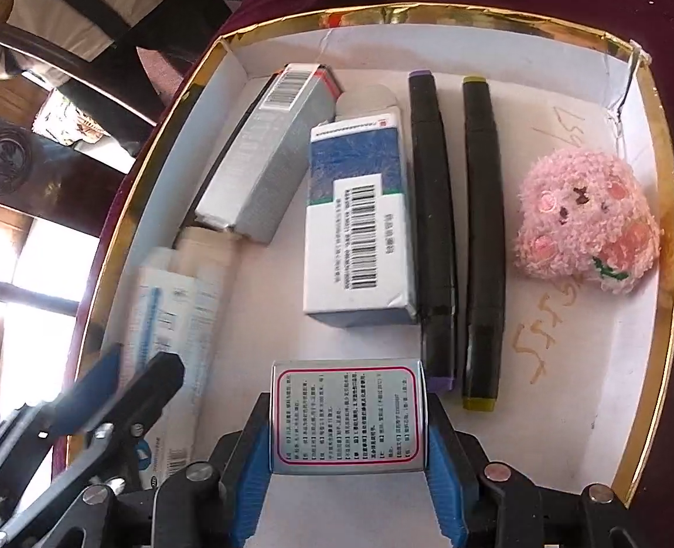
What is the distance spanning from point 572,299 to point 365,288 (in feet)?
0.263

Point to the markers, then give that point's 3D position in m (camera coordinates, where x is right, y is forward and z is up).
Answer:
[435, 222], at (0.037, 0.132, 0.020)

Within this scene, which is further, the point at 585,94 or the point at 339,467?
the point at 585,94

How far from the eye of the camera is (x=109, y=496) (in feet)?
0.199

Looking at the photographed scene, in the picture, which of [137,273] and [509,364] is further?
[137,273]

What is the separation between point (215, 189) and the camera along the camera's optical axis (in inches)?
6.41

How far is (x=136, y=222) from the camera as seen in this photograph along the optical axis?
6.89 inches

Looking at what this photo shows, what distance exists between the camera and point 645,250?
93mm

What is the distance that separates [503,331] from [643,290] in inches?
2.34

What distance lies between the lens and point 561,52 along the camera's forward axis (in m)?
0.122

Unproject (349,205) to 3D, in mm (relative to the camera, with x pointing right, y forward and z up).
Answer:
(4, 133, 26)

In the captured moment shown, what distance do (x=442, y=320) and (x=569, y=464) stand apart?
75mm

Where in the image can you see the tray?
(668, 259)

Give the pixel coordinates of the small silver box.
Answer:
(348, 418)

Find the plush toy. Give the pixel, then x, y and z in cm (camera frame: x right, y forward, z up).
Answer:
(587,222), at (8.7, 10.4, 2.1)

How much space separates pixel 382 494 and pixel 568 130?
7.16 inches

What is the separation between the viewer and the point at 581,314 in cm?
11.3

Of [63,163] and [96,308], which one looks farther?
[63,163]

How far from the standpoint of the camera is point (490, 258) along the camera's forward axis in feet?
0.401

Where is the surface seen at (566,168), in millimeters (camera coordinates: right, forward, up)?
(84, 111, 42)

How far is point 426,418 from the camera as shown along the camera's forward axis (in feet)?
0.316
